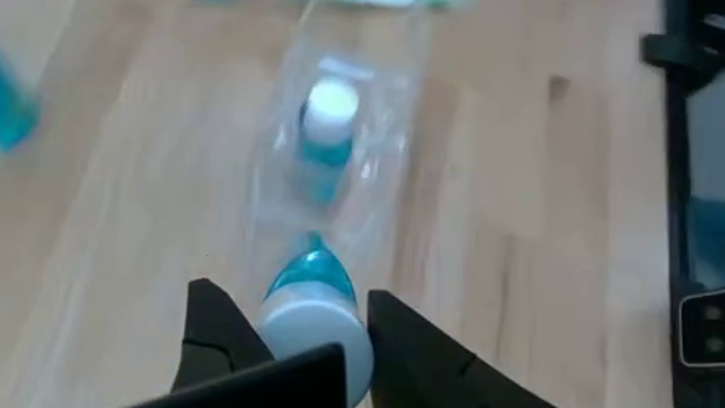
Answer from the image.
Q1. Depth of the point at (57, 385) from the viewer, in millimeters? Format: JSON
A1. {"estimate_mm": 251}

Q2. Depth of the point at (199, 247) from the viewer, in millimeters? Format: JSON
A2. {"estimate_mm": 294}

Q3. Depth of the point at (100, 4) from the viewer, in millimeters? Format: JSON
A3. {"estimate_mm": 335}

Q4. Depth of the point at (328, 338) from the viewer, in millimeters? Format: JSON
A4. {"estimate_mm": 92}

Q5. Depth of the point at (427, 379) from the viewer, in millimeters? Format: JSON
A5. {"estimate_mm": 75}

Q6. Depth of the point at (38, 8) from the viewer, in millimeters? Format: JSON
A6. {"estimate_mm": 324}

